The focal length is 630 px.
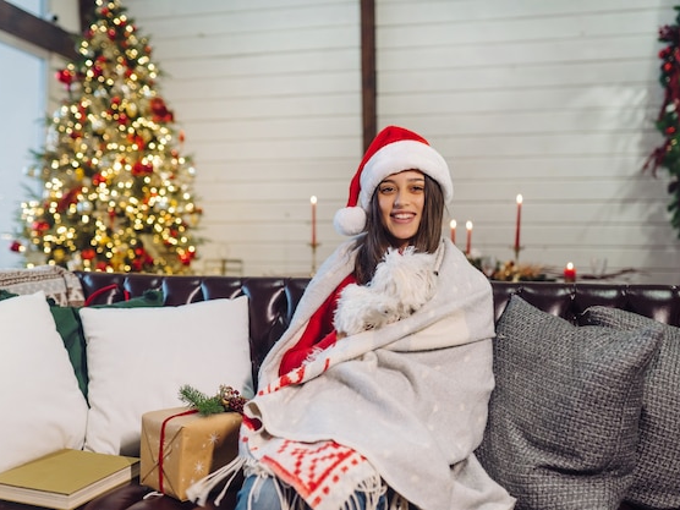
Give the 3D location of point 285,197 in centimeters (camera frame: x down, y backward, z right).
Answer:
(-39, -424, -37)

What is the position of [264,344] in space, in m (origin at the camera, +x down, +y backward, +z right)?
(0.28, -1.96, -0.24)

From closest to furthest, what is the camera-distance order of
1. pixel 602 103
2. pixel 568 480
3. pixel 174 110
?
pixel 568 480 → pixel 602 103 → pixel 174 110

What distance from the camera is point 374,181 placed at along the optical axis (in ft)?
5.73

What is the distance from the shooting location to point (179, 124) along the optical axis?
14.4ft

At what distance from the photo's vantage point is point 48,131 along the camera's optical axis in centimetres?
416

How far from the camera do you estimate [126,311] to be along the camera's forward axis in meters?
1.81

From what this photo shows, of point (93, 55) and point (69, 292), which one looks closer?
point (69, 292)

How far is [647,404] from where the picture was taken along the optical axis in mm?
1358

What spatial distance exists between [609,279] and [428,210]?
2.54 metres

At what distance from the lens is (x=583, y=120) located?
3.78 m

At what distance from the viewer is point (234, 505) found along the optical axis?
4.64 ft

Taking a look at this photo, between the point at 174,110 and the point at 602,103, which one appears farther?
the point at 174,110

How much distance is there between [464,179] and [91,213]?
2351 millimetres

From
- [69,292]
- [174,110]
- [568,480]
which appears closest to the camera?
[568,480]

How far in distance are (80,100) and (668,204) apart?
3658 mm

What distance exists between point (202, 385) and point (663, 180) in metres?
3.13

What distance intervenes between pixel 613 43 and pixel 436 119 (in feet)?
3.66

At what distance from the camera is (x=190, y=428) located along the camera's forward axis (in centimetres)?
142

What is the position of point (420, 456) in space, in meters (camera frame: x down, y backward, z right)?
(0.41, -1.27, 0.16)

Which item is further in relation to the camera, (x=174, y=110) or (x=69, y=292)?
(x=174, y=110)

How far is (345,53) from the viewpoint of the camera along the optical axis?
4078mm

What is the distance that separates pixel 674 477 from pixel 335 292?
0.91m
